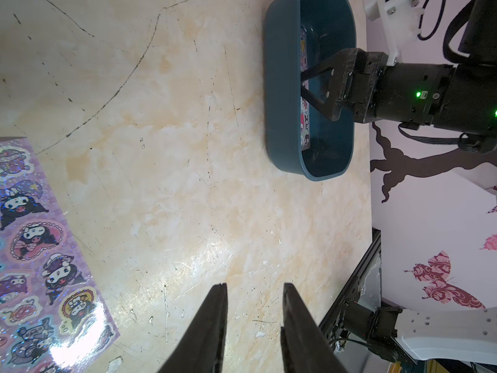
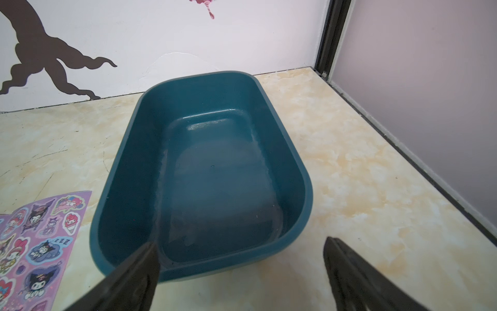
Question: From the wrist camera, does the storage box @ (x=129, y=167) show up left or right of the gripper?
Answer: My answer: left.

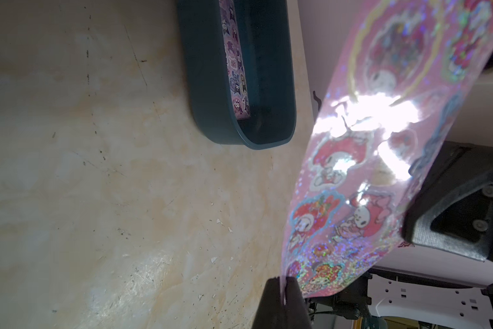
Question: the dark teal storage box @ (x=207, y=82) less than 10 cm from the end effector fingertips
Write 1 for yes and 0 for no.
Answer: 0

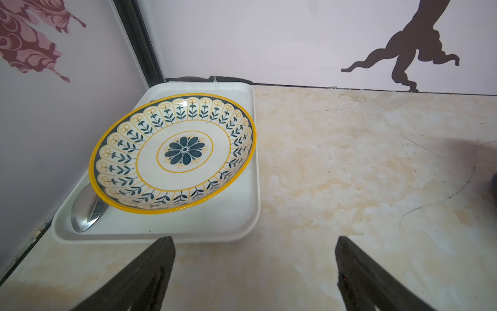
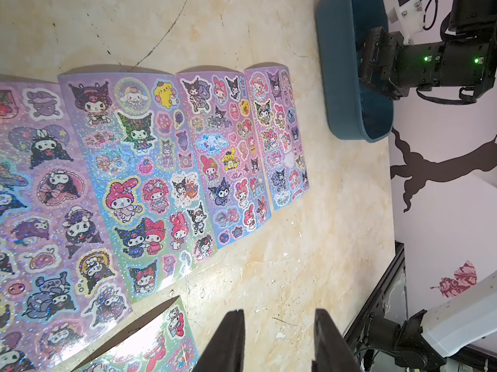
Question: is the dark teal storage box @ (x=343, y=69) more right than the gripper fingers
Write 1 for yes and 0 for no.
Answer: 1

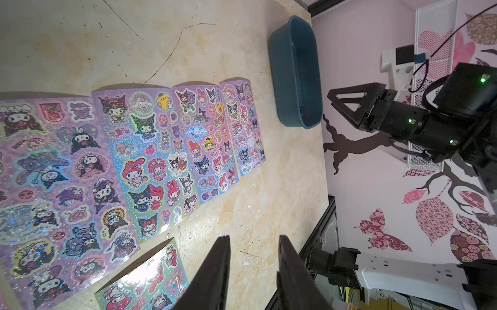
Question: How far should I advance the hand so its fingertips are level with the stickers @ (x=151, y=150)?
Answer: 12.6 cm ahead.

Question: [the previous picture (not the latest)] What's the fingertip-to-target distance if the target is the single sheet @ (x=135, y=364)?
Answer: Looks like 17.9 cm.

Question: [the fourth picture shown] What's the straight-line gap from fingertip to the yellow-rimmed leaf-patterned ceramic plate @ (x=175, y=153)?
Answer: Around 18.4 cm to the yellow-rimmed leaf-patterned ceramic plate @ (x=175, y=153).

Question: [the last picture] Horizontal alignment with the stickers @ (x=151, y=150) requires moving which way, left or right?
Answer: Hmm, left.

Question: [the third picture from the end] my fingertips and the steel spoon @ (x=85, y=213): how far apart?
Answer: 19.7 cm in a straight line.

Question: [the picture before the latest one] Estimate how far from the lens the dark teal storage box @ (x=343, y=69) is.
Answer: About 37.3 cm.

